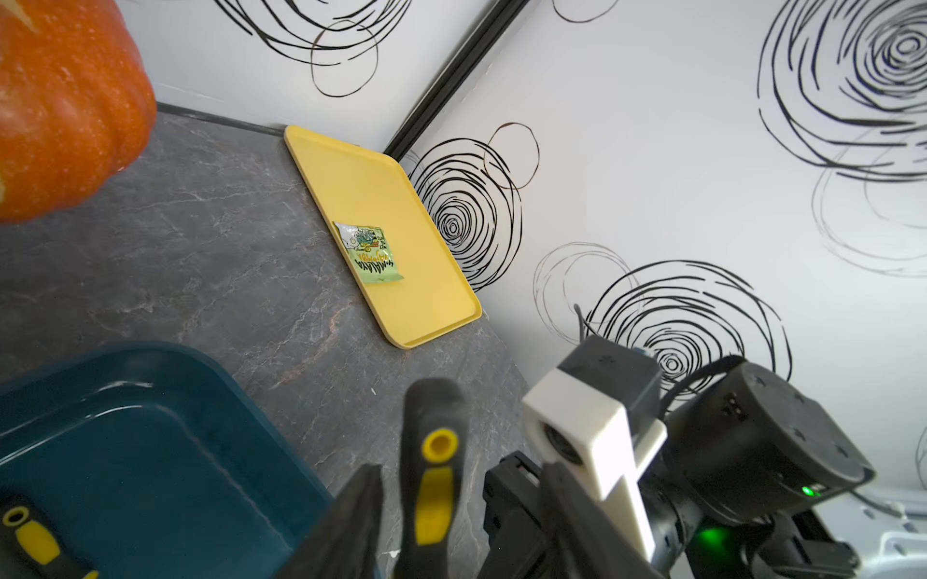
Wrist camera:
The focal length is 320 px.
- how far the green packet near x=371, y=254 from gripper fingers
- 43.7 cm
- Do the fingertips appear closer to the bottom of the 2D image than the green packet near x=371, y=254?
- yes
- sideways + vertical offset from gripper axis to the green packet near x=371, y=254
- 13.6 cm to the left and 8.6 cm down
